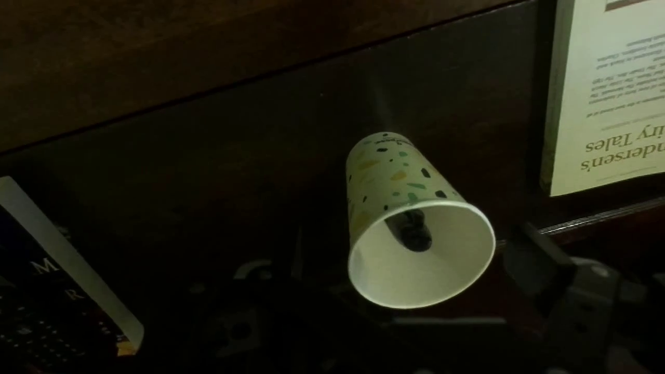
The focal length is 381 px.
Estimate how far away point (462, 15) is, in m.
0.25
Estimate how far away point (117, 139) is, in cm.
27.3
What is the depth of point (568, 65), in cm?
26.0
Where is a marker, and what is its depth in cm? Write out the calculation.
Pixel: (411, 232)
Endpoints: (396, 237), (427, 227)
Span in pixels = √((427 − 396)² + (237 − 227)²) = 33 px
True span ≈ 1.6 cm
Depth = focal length × true span ÷ span in pixels = 381 × 1.6 ÷ 33 = 18.5 cm
